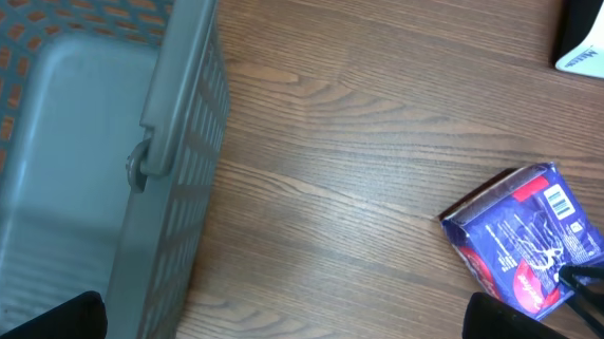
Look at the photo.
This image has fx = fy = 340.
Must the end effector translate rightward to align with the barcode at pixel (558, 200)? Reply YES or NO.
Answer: YES.
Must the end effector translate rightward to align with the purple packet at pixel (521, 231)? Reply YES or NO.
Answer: YES.
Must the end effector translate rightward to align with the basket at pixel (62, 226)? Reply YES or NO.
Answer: NO.
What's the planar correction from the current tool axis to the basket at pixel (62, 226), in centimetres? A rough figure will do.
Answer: Left 26 centimetres; down 15 centimetres.
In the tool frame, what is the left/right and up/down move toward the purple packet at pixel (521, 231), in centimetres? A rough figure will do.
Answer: Right 24 centimetres; down 11 centimetres.
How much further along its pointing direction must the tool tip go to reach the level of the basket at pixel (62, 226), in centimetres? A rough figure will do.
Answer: About 28 centimetres.
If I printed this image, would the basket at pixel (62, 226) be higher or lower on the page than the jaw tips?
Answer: Higher.
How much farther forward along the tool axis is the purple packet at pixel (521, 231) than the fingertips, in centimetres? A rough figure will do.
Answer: About 21 centimetres.
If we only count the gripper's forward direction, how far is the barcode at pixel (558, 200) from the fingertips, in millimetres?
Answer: About 225 millimetres.
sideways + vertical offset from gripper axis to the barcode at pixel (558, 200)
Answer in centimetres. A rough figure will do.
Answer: Right 27 centimetres; down 8 centimetres.
